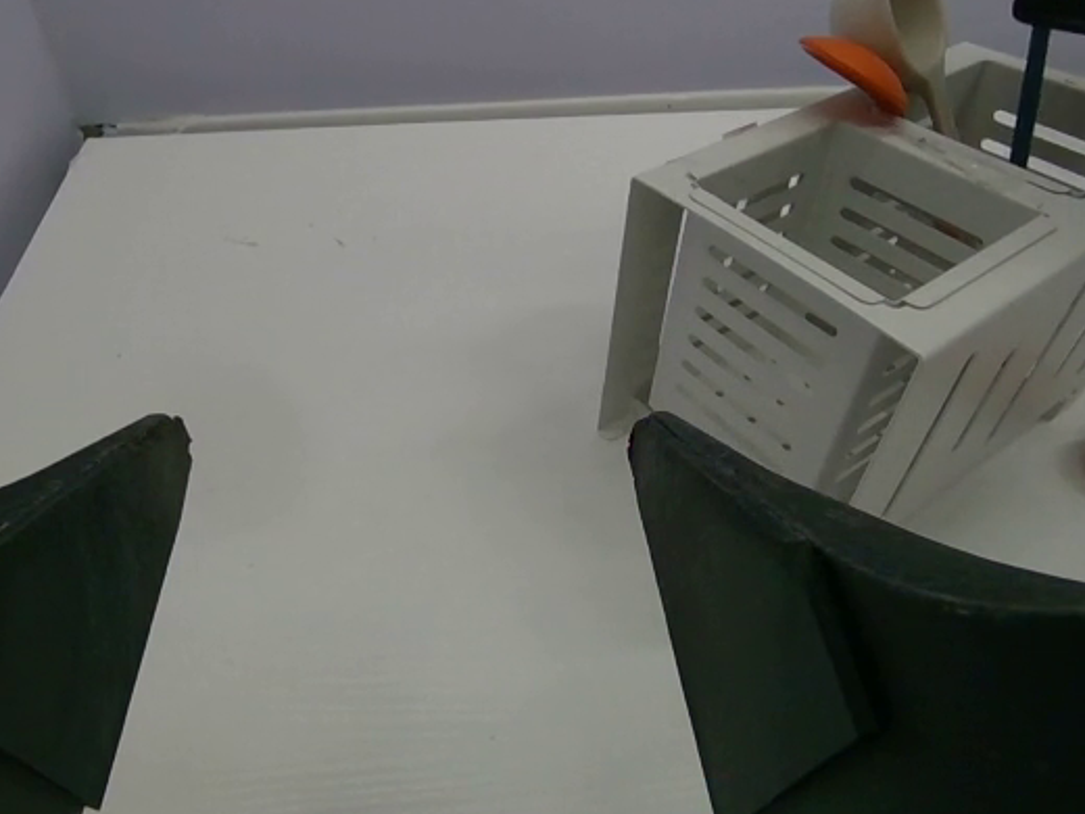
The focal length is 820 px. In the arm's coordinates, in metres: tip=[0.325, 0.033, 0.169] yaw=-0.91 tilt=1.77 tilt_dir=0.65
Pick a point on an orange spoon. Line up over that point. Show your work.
Orange spoon: at (844, 57)
Where the gripper would land: (446, 792)
Offset right in the picture: about 0.142 m
Offset up in the picture: about 0.167 m
Picture right, in the arm's axes = (cos(yaw), sin(yaw)) = (cos(-0.91), sin(-0.91)) = (0.614, -0.790)
Picture up, in the arm's axes = (-sin(yaw), cos(yaw)) = (0.790, 0.614)
Move = offset right * picture right + offset up * picture up = 0.142 * (0.614, -0.790) + 0.167 * (0.790, 0.614) = (0.219, -0.010) m
Target = tip + move = (0.325, 0.033) + (0.219, -0.010) = (0.544, 0.023) m
Distance to move = sqrt(0.219^2 + (-0.010)^2) = 0.219 m
Lined up before the move (within 0.02 m)? 0.219 >= 0.02, so no
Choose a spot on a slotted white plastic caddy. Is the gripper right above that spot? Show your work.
Slotted white plastic caddy: at (862, 297)
Where the gripper would land: (446, 792)
Offset right in the picture: about 0.119 m
Offset up in the picture: about 0.071 m
Picture right, in the arm's axes = (cos(yaw), sin(yaw)) = (cos(-0.91), sin(-0.91)) = (0.614, -0.790)
Picture up, in the arm's axes = (-sin(yaw), cos(yaw)) = (0.790, 0.614)
Move = offset right * picture right + offset up * picture up = 0.119 * (0.614, -0.790) + 0.071 * (0.790, 0.614) = (0.129, -0.050) m
Target = tip + move = (0.325, 0.033) + (0.129, -0.050) = (0.454, -0.017) m
Distance to move = sqrt(0.129^2 + (-0.050)^2) = 0.138 m
Lined up (within 0.02 m)? 0.138 >= 0.02, so no
